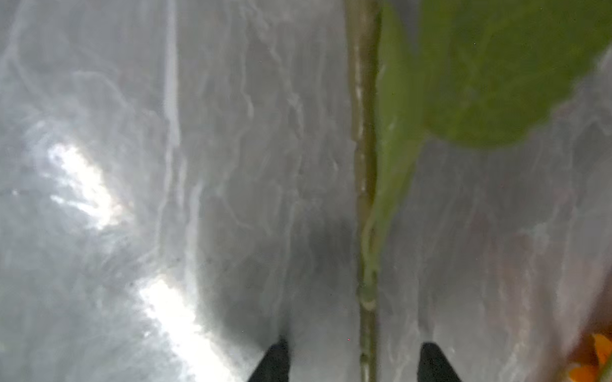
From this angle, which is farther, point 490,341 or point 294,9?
point 490,341

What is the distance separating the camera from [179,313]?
0.10 metres

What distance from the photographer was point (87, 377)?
0.10 m

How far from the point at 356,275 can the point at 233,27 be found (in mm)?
67

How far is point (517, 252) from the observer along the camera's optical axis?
98 millimetres

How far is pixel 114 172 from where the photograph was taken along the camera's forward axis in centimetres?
8.5

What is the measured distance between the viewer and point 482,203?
0.304ft

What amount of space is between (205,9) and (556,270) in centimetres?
12.4

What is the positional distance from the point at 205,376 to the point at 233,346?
0.038 feet

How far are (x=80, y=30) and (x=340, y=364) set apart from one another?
4.03 inches

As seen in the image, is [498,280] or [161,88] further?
[498,280]

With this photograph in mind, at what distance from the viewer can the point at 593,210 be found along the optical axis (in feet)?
0.32

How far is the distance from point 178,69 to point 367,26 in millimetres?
44

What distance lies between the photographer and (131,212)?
0.287ft

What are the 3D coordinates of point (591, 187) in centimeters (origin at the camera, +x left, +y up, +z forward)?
(-9.0, 0.1, 9.4)

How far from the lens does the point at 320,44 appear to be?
0.257ft

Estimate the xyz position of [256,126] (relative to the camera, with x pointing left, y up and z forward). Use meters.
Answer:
(0.011, 0.015, 0.083)

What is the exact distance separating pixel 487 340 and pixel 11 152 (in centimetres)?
13.6

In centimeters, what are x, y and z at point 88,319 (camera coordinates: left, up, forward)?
(5.2, -2.9, 9.5)

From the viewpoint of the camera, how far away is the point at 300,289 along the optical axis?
9.6 cm

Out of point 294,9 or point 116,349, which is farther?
point 116,349
